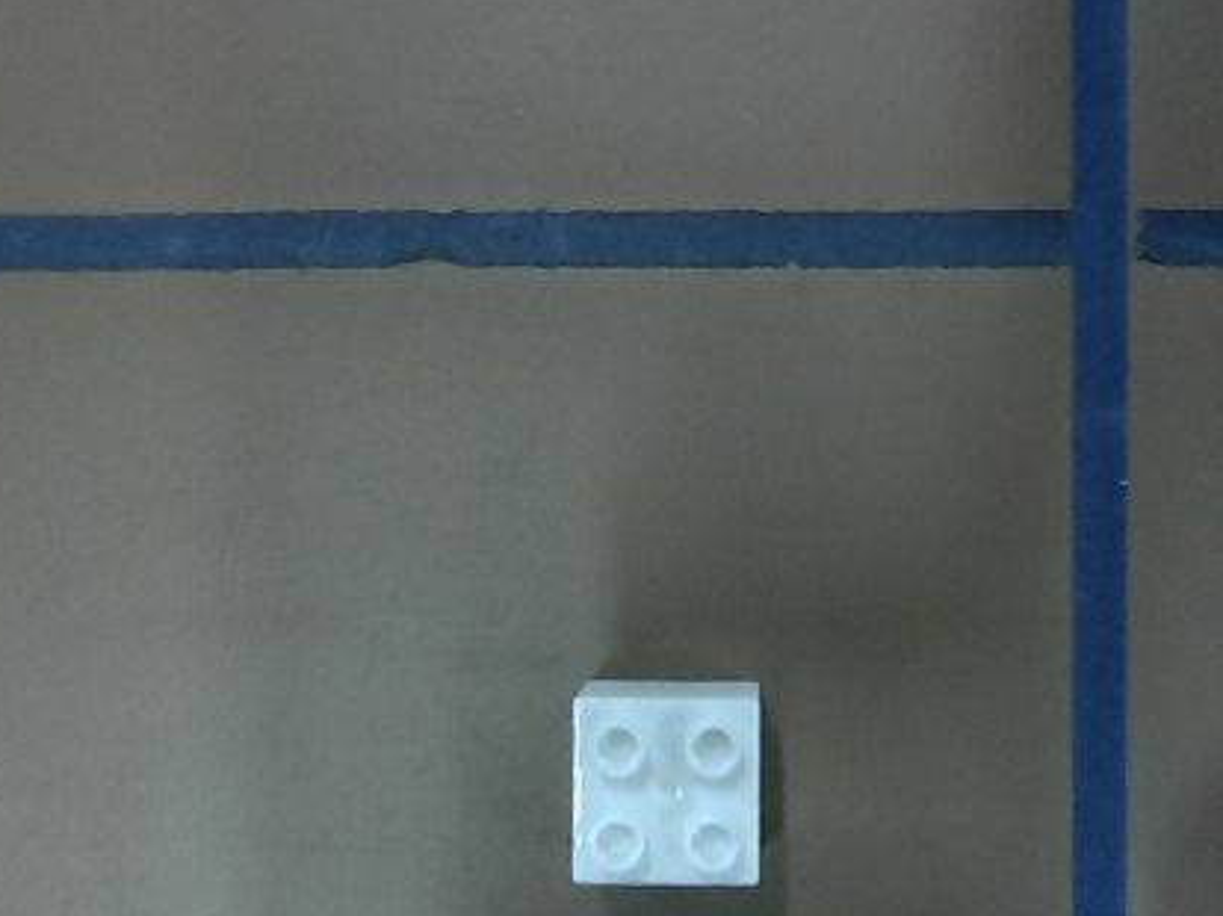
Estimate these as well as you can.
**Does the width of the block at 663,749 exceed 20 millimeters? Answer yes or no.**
Yes

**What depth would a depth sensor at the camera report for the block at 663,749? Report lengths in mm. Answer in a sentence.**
As far as I can tell, the block at 663,749 is 238 millimeters from the camera.

